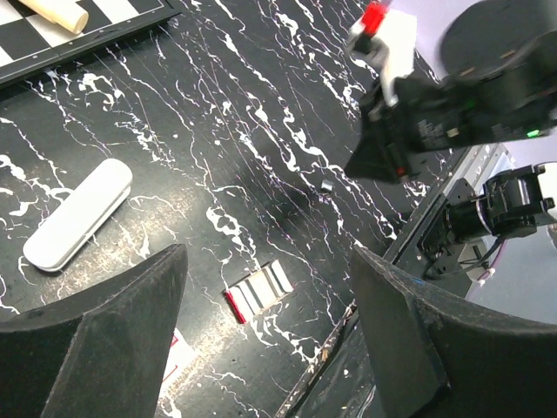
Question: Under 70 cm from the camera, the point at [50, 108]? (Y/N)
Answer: Y

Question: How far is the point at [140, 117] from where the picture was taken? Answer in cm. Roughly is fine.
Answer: 37 cm

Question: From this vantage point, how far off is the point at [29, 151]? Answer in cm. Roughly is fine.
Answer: 31 cm

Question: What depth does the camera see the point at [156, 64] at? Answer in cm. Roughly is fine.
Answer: 40 cm

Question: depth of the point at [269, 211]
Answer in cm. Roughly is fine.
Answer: 41 cm

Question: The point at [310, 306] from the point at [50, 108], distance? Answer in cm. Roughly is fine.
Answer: 34 cm

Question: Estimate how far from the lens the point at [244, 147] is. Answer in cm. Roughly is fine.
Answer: 42 cm

